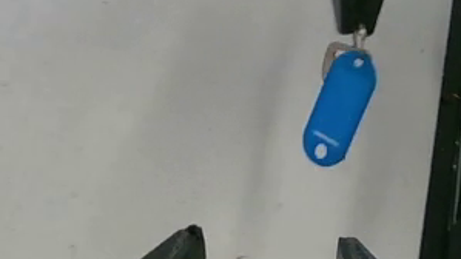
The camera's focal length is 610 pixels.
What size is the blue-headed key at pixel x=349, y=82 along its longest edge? around 4.9cm
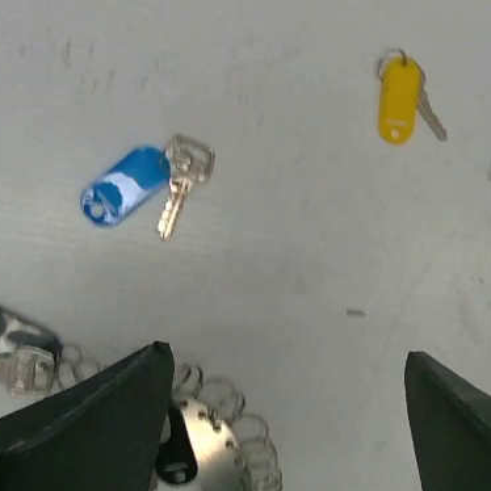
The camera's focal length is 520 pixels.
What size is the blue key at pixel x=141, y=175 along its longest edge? around 4.9cm
